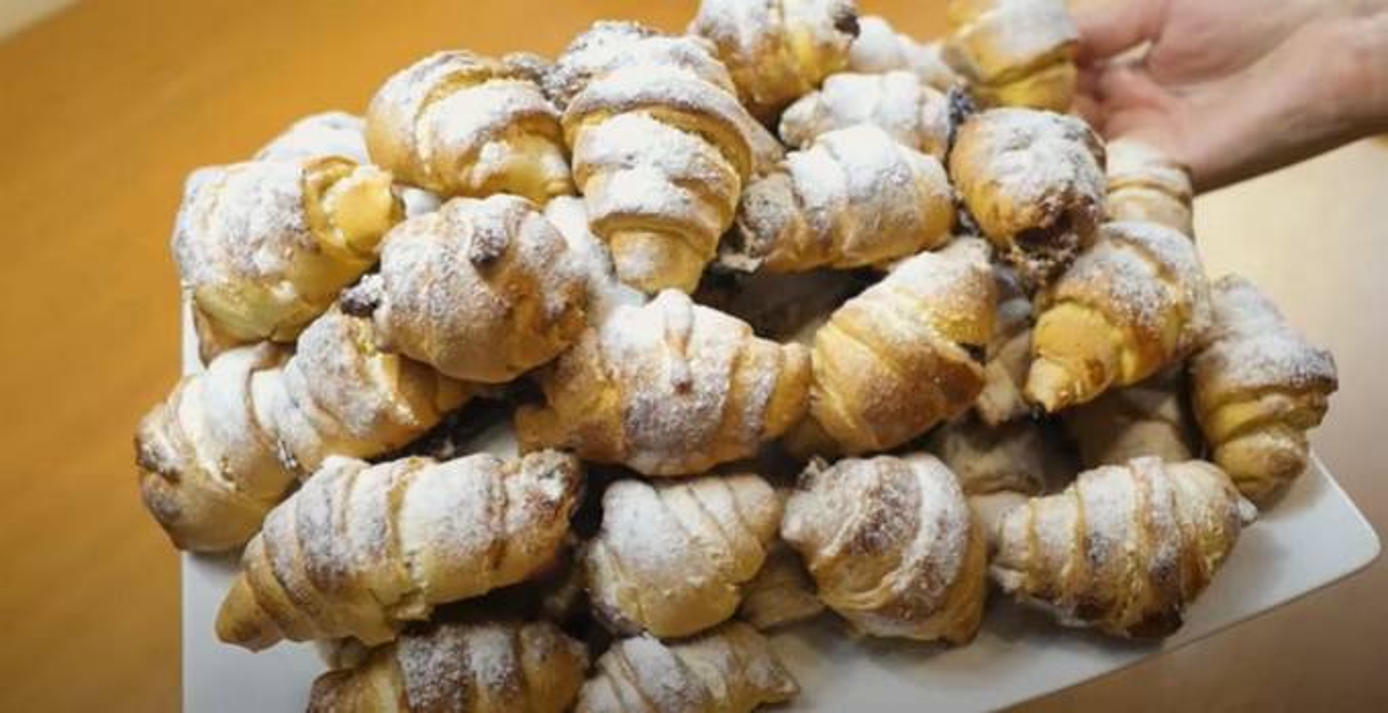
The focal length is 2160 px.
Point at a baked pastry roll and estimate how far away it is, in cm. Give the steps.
Location: (397, 546)
Opposite edges: (221, 607), (580, 485)
Apparent size = sqrt((580 - 221)^2 + (607 - 485)^2) = 379 px
Physical size ≈ 9.8 cm
Depth = focal length * physical size / apparent size = 2160 * 9.8 / 379 = 55.9 cm
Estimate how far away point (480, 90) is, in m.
0.618
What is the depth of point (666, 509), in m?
0.566
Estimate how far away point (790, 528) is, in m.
0.572
